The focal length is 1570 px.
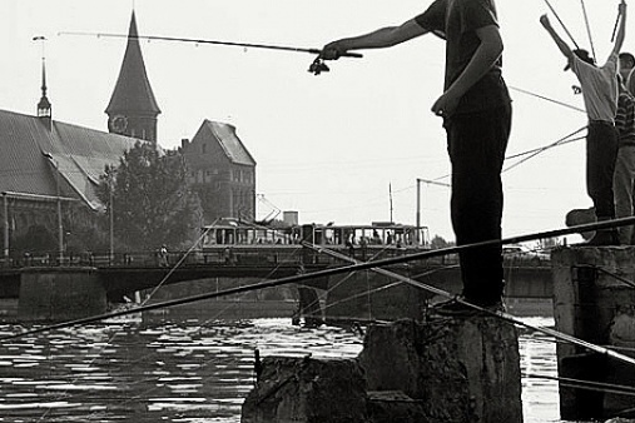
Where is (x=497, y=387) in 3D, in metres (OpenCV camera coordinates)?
(0.73, 0.71, 6.42)

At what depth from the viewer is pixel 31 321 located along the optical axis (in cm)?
6910

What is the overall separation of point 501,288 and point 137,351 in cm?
2345

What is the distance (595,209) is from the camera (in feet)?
39.0

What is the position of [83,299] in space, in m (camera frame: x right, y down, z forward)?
(-10.19, 3.85, 67.93)

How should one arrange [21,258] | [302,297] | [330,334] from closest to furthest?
1. [330,334]
2. [302,297]
3. [21,258]

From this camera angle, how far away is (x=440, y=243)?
72.5m

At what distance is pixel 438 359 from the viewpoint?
607 cm

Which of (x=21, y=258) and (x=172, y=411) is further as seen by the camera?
(x=21, y=258)

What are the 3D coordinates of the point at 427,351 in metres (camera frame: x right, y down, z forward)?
(0.42, 0.54, 6.08)

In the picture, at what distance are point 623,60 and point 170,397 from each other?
17.3 ft

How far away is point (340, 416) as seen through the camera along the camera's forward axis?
5.47 m

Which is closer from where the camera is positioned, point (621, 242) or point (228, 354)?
point (621, 242)

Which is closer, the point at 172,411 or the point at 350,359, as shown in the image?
the point at 350,359

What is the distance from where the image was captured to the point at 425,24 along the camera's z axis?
22.8ft

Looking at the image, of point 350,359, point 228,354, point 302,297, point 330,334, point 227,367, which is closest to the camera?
point 350,359

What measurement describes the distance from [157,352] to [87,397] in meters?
14.0

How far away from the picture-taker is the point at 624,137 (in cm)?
1170

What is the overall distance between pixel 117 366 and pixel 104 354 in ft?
16.0

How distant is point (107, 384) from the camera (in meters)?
17.4

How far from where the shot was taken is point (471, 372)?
6.28 metres

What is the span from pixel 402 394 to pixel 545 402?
330 inches

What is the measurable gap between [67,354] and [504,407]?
21476 millimetres
